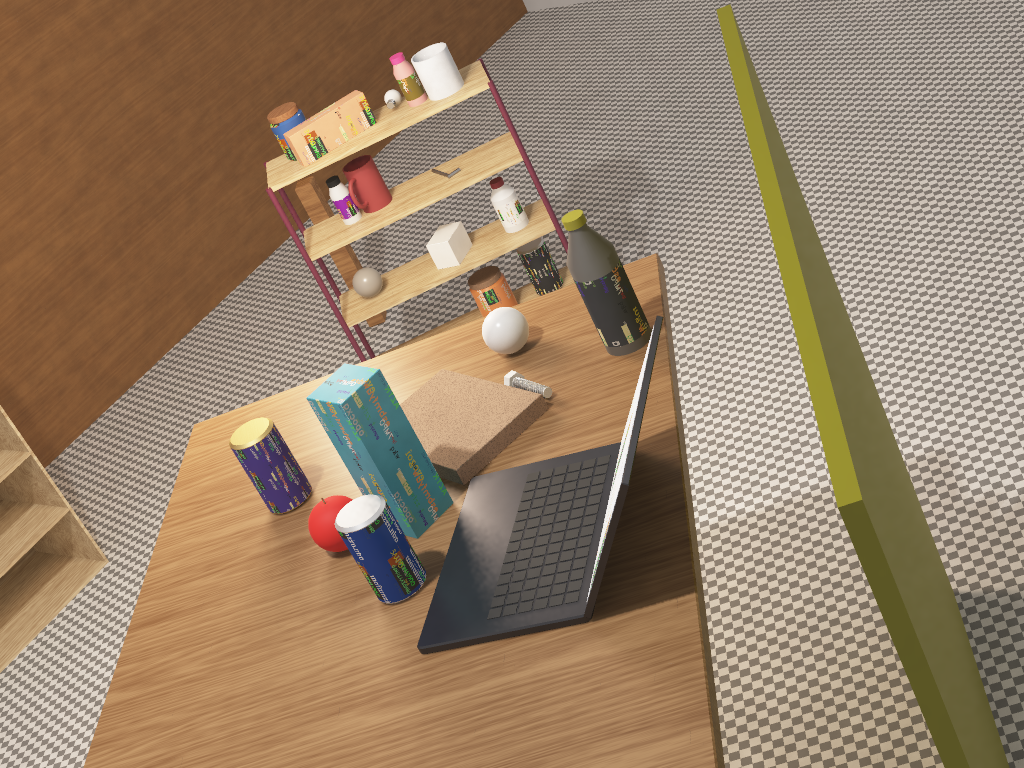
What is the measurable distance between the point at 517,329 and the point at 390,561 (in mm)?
499

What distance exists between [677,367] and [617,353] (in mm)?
1478

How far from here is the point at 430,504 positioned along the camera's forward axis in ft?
7.034

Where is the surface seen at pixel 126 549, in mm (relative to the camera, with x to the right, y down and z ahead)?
(-927, 398, 4124)

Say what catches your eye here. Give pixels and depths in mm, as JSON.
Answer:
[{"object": "can", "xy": [270, 465], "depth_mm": 2282}, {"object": "bottle", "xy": [605, 288], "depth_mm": 2241}]

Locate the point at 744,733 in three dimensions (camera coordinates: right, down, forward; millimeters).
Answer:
(375, 563, 2761)

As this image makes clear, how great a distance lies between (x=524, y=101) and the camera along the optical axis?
17.885 feet

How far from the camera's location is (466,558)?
2036 millimetres

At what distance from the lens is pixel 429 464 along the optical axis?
7.008ft

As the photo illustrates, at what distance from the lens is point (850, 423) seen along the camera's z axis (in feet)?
5.098

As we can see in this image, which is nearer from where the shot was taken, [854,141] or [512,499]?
[512,499]

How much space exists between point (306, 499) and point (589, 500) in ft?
1.561

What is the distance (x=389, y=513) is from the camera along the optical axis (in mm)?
2005

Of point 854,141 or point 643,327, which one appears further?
point 854,141

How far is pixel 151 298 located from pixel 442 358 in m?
2.628

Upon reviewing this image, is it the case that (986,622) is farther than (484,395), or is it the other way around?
(986,622)

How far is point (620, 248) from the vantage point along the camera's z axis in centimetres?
433.9

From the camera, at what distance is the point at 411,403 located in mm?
2376
